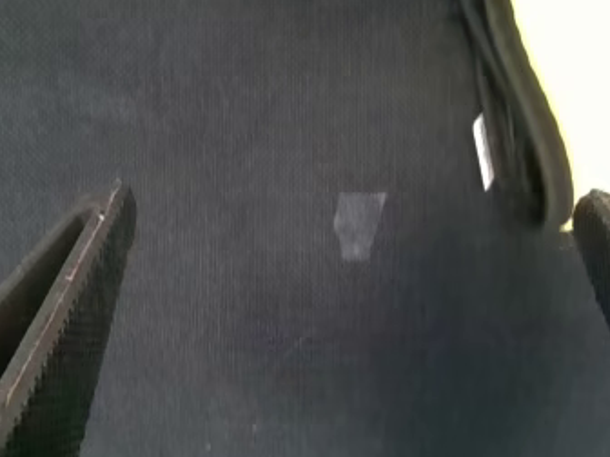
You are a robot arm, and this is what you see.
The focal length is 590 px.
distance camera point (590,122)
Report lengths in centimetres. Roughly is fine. Around 22cm.
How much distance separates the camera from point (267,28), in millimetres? Point (267,28) sits about 211mm away.
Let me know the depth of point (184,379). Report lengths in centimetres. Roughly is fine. Around 23cm.
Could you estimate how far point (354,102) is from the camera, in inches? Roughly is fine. Estimated at 9in.
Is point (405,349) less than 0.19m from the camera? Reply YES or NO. NO
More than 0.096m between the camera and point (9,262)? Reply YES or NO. YES
